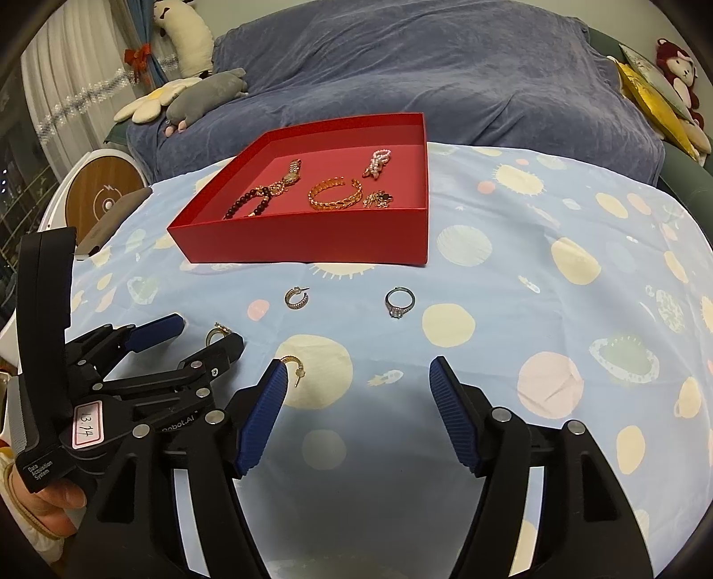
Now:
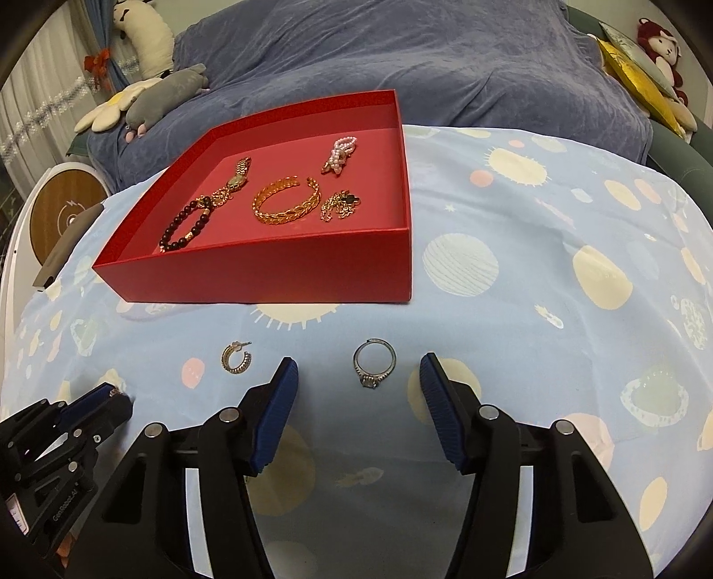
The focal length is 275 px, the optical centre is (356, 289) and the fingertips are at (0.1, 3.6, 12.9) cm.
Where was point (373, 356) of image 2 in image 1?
[399, 297]
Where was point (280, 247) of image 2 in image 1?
[330, 220]
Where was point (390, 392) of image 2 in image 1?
[410, 321]
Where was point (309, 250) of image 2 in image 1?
[353, 225]
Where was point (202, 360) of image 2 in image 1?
[267, 300]
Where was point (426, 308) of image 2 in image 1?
[437, 271]
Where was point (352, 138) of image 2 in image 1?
[387, 151]
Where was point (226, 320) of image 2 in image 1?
[288, 273]
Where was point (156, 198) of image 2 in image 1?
[219, 185]
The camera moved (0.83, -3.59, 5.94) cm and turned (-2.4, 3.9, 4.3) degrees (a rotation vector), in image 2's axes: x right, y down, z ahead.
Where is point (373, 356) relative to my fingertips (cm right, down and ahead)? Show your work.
Same point in image 1: (399, 297)
Lens distortion: small
With the camera's turn undone = (399, 297) rotated by (2.4, -3.9, -4.3) degrees = (380, 283)
Disparity in y = 283 - 356 = -73 px
Pixels from centre = 283 - 289 = -6 px
Depth = (focal length × move down - pixels from centre × move ahead) / disparity = (275 × (-3.59) - (-6) × 5.94) / (-73) = (-987.25 - (-35.64)) / (-73) = -951.61 / (-73) = 13.0 cm
Right of the camera = (x - centre x) × depth / focal length = (373 - 356) × 13.0 / 275 = 0.8 cm
Down from the camera = (y - centre y) × depth / focal length = (356 - 289) × 13.0 / 275 = 3.2 cm
From the fingertips = (right, down, depth) - fingertips = (0.8, 3.2, 13.0) - (0.1, 3.6, 12.9) = (0.7, -0.4, 0.1) cm
Between the fingers? yes
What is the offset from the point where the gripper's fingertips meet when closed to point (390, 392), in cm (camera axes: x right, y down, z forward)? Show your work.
Same point in image 1: (410, 321)
Lens distortion: small
With the camera's turn undone = (410, 321) rotated by (2.4, -3.9, -4.3) degrees = (392, 306)
Disparity in y = 306 - 392 = -86 px
Pixels from centre = 306 - 289 = 17 px
Depth = (focal length × move down - pixels from centre × move ahead) / disparity = (275 × (-3.59) - 17 × 5.94) / (-86) = (-987.25 - 100.98) / (-86) = -1088.23 / (-86) = 12.7 cm
Right of the camera ≈ 1.6 cm
Down from the camera ≈ 5.1 cm
From the fingertips = (right, down, depth) - fingertips = (1.6, 5.1, 12.7) - (0.1, 3.6, 12.9) = (1.5, 1.5, -0.2) cm
Between the fingers? maybe
